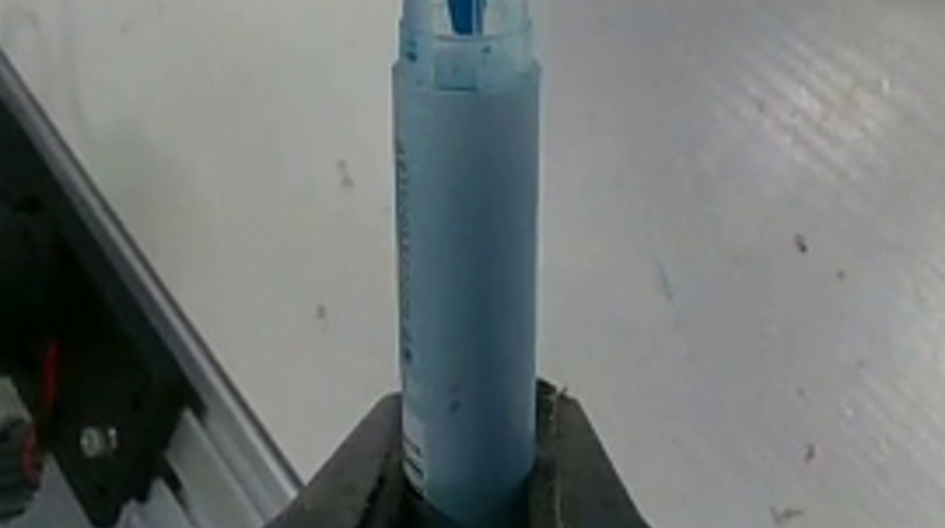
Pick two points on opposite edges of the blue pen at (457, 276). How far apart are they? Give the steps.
True size ~ 1.0 cm
Edge pixels: (400, 276), (533, 276)
Size in pixels = 533 - 400 = 133 px
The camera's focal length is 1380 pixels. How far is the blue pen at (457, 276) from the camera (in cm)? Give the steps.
Distance from the camera = focal length * true size / size in pixels = 1380 * 1.0 / 133 = 10.4 cm
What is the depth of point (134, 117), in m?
0.47
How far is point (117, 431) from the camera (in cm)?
45.7
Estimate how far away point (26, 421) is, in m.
0.51
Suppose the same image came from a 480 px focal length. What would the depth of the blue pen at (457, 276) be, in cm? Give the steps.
Distance from the camera = focal length * true size / size in pixels = 480 * 1.0 / 133 = 3.6 cm
